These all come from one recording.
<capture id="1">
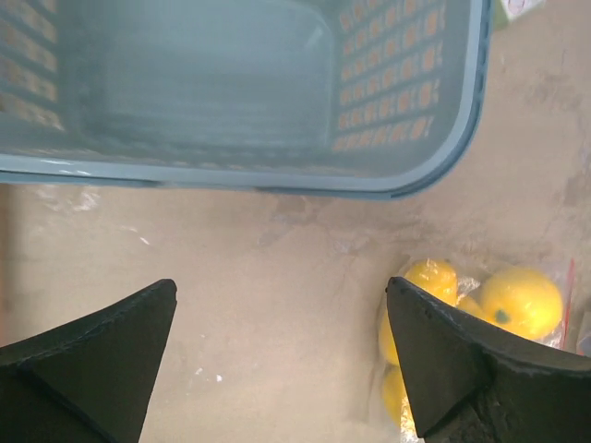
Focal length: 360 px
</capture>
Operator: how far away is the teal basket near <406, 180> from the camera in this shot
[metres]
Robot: 0.204
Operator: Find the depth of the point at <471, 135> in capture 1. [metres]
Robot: 0.203
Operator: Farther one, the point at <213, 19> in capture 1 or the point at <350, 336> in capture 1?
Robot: point at <350, 336> in capture 1
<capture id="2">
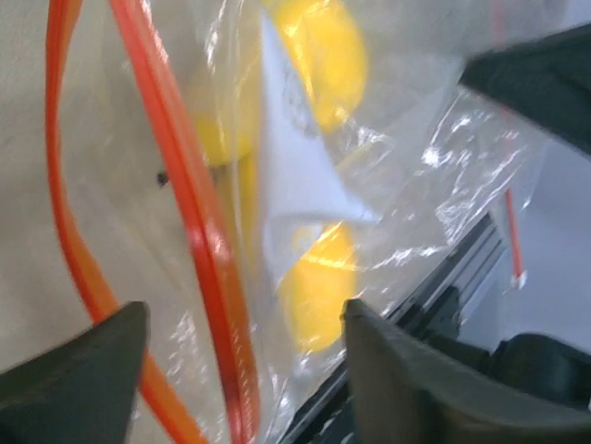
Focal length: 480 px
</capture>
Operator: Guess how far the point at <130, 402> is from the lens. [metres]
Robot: 0.126
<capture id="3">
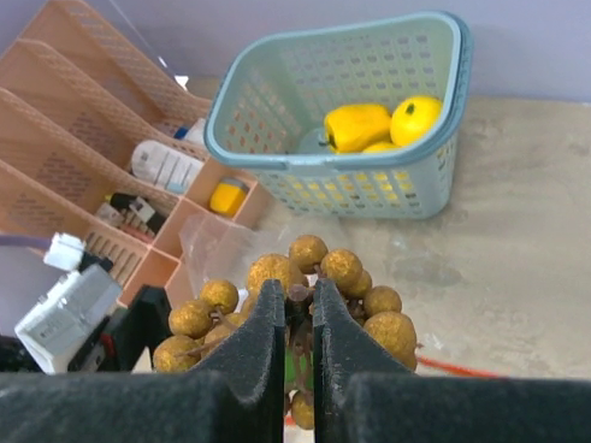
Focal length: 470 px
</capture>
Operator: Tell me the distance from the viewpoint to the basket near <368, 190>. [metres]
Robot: 0.539
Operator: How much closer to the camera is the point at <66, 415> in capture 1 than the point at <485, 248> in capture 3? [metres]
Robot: 0.466
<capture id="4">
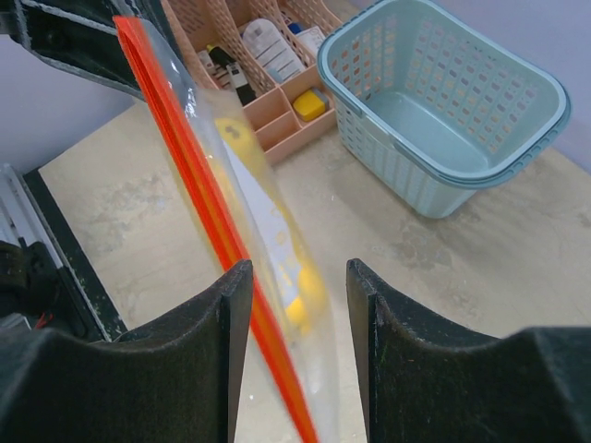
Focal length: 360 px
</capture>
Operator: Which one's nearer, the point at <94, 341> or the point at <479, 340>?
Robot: point at <479, 340>
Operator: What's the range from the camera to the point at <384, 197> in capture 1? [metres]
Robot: 0.205
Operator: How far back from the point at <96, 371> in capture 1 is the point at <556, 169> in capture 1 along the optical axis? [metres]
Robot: 0.357
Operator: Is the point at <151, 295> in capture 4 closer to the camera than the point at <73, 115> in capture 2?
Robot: nope
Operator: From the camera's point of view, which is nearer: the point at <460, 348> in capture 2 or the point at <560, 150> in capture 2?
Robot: point at <460, 348> in capture 2
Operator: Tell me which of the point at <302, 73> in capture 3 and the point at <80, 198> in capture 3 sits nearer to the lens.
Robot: point at <302, 73> in capture 3
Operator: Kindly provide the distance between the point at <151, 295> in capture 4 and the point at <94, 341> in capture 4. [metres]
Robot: 0.107
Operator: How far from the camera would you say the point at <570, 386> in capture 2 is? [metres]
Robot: 0.389
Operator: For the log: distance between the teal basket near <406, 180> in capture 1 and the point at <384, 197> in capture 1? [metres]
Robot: 0.016
